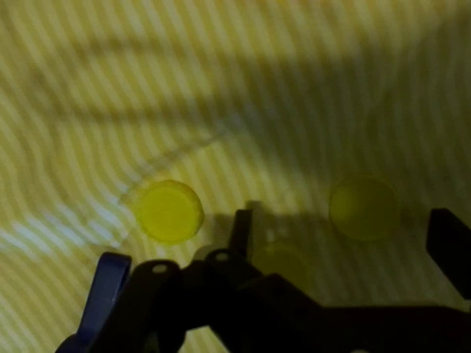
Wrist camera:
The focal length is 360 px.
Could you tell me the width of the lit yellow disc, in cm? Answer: 3.4 cm.
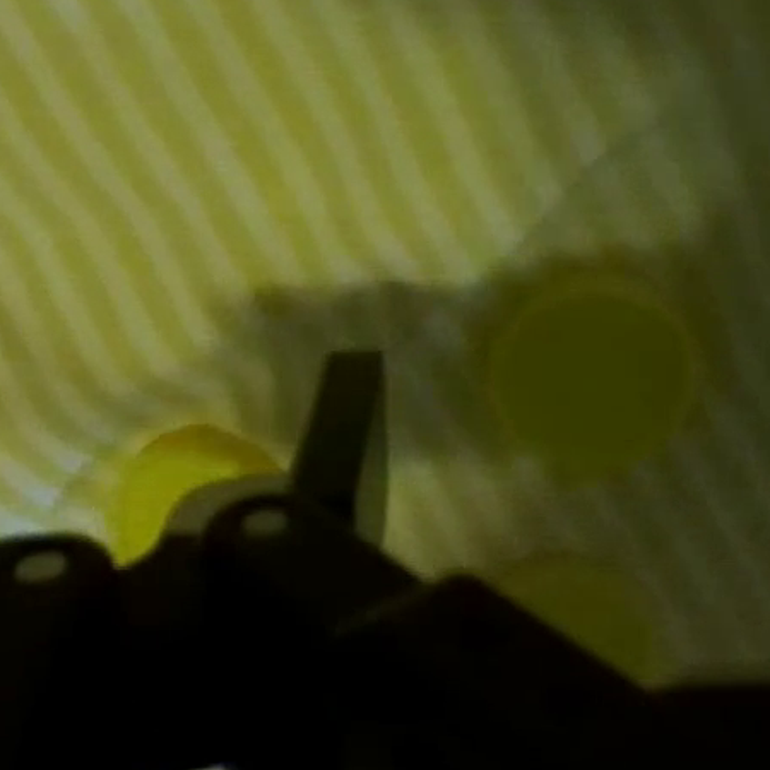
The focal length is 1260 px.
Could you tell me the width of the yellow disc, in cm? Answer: 3.1 cm.
